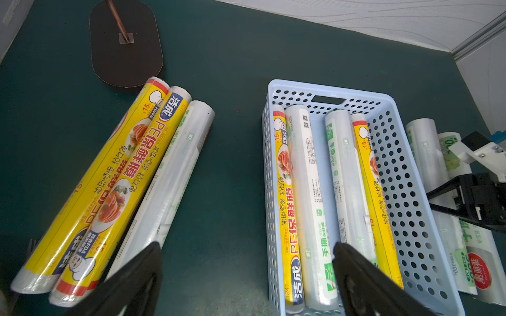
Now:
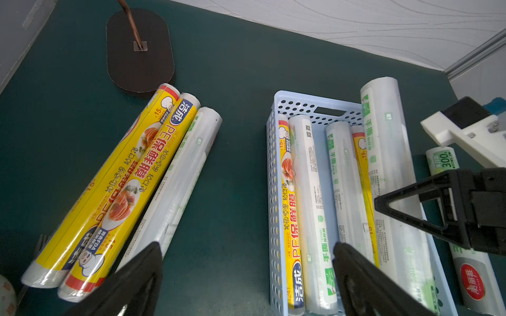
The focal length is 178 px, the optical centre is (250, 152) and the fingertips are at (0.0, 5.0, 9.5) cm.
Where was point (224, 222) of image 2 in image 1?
[220, 220]
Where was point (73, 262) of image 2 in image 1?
[64, 267]
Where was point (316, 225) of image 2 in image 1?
[314, 219]
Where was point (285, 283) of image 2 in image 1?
[282, 280]
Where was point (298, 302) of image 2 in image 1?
[297, 299]
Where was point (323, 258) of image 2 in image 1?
[322, 253]
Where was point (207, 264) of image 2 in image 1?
[203, 262]
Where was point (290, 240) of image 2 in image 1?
[288, 236]
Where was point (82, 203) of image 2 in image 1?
[70, 206]
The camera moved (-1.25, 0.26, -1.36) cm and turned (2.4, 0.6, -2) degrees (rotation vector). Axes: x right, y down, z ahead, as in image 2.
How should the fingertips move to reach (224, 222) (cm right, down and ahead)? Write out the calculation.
Same point in image 1: (220, 220)
Lens distortion: small
Without the rotation = (220, 220) rotated by (-2.4, -0.6, 2) degrees = (215, 228)
Parallax in x = 215 - 224 = -9 px, too small to triangulate
Estimated depth ≈ 30.1 cm
Right of the camera ≈ -4.4 cm
Down from the camera ≈ 11.1 cm
From the fingertips = (right, down, depth) - fingertips = (-4.4, 11.1, 30.1) - (0.0, 5.0, 9.5) = (-4.4, 6.1, 20.6) cm
Between the fingers? no
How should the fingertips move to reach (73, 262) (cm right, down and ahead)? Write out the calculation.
Same point in image 1: (64, 267)
Lens distortion: small
Without the rotation = (64, 267) rotated by (-2.4, -0.6, 2) degrees = (51, 272)
Parallax in x = 51 - 73 = -22 px
Pixels from centre = 51 - 250 = -199 px
Depth = (focal length * move right - pixels from centre * move ahead) / parallax = (178 * (-1.25) - (-199) * (-1.36)) / (-22) = (-222.5 - 270.64) / (-22) = -493.14 / (-22) = 22.4 cm
Right of the camera ≈ -22.3 cm
Down from the camera ≈ 13.1 cm
From the fingertips = (right, down, depth) - fingertips = (-22.3, 13.1, 22.4) - (0.0, 5.0, 9.5) = (-22.3, 8.1, 12.9) cm
Between the fingers? no
